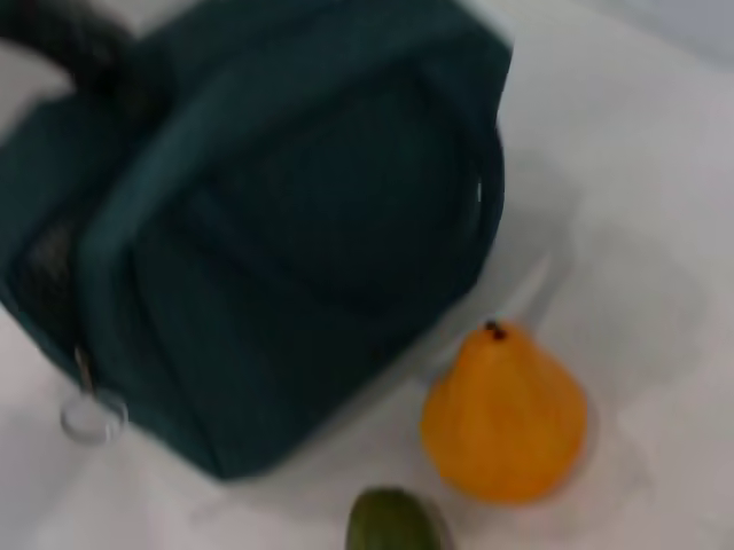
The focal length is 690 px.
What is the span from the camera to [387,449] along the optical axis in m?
0.359

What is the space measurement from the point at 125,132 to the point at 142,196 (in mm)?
40

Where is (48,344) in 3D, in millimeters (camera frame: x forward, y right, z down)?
(291, -136, 28)

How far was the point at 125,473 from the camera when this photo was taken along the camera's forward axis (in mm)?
380

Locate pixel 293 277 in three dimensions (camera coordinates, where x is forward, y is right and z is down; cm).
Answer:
(28.7, -3.4, 0.0)

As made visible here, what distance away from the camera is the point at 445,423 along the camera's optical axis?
30.9 centimetres

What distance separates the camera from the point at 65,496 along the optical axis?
37.8 cm

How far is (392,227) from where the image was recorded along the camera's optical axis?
30.6cm

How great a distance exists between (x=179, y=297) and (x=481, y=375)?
12.5cm

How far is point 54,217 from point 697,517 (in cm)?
29.5

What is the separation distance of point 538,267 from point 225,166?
22.3cm

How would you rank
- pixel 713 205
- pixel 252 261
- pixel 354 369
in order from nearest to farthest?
1. pixel 252 261
2. pixel 354 369
3. pixel 713 205

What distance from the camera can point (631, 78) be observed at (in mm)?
516

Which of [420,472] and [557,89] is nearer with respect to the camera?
[420,472]

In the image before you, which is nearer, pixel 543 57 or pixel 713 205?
pixel 713 205

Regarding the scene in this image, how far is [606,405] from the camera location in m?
0.351

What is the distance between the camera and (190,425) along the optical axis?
31.9cm

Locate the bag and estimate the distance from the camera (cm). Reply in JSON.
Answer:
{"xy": [287, 205], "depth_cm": 27.6}
